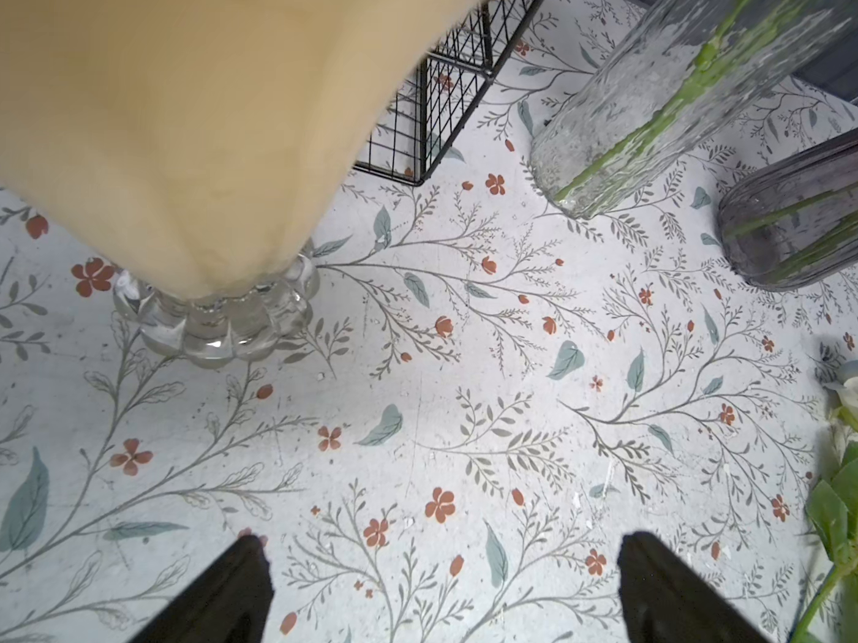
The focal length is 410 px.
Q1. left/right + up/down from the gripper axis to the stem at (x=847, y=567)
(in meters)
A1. 0.289 to the right, 0.189 down

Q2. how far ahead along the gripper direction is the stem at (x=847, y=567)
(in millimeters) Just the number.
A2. 123

